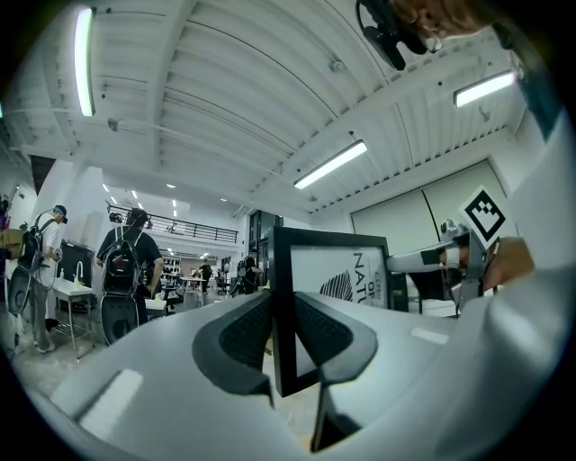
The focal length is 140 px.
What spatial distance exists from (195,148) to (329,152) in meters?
2.050

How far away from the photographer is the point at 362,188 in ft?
9.325

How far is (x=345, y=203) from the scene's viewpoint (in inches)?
128.85

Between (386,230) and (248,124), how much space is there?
326.8 cm

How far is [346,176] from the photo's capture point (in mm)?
2474

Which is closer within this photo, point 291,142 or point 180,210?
point 291,142

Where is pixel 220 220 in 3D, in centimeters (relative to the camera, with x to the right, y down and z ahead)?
(-247.2, -31.3, 492.5)

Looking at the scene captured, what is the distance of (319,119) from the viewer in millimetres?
1385

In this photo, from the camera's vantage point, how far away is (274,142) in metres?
1.718

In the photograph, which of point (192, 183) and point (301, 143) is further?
point (192, 183)

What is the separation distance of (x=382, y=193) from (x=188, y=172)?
3931 millimetres

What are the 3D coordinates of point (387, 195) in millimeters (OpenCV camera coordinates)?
(2239, -712, 2519)

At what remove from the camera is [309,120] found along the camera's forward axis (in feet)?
4.584

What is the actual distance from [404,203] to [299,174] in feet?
7.866

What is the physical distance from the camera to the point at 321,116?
1.348m

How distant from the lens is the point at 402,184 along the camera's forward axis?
7.383ft

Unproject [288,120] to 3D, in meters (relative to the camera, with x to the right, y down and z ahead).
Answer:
(0.040, -1.318, 1.394)

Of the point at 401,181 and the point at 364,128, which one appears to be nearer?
the point at 364,128

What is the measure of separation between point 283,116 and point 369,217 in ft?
9.322

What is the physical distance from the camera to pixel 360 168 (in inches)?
88.09

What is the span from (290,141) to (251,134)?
53.9 centimetres

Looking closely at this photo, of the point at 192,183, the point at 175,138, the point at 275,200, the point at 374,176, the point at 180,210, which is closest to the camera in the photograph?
the point at 175,138

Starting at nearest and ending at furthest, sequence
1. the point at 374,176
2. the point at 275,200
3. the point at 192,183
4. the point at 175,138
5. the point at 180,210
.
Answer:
the point at 175,138
the point at 192,183
the point at 374,176
the point at 275,200
the point at 180,210
